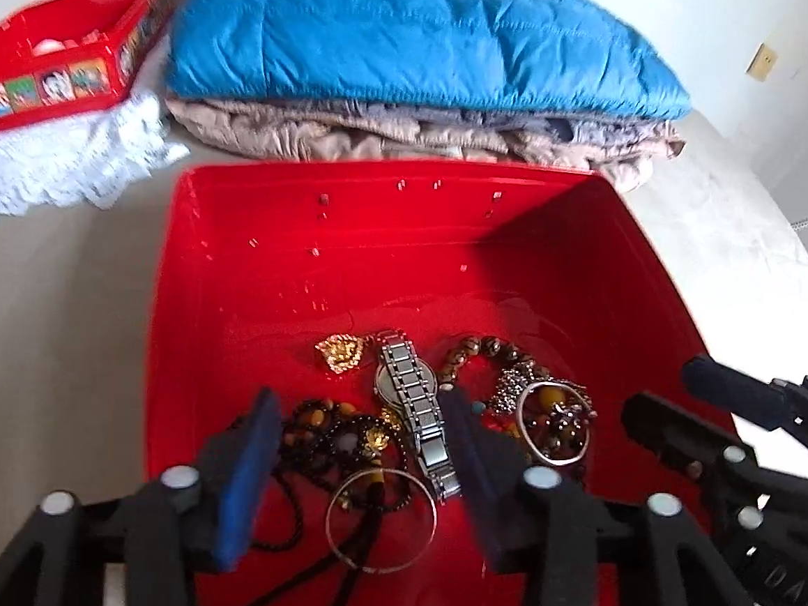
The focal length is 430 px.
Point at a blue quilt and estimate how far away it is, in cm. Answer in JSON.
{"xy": [314, 16], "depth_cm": 25.3}
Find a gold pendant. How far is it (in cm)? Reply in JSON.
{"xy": [341, 350], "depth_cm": 21.4}
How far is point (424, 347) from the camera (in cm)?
22.6
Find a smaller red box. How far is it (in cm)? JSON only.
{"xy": [93, 19], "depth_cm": 38.9}
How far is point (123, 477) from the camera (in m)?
0.164
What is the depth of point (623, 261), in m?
0.222
